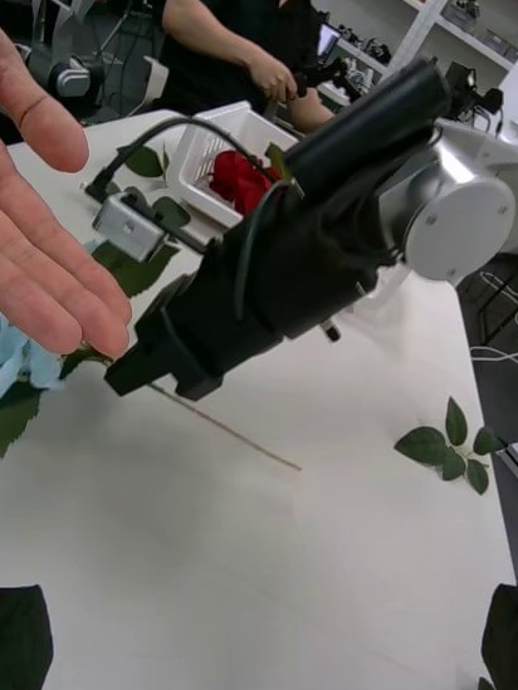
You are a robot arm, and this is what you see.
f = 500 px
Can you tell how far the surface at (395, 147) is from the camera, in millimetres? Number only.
268
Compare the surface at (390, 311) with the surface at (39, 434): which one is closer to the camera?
surface at (39, 434)
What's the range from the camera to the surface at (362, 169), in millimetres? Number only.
273
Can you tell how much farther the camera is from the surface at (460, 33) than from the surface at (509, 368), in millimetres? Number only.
1476
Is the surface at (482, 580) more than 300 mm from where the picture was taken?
Yes.
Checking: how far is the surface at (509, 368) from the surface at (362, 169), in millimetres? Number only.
3249
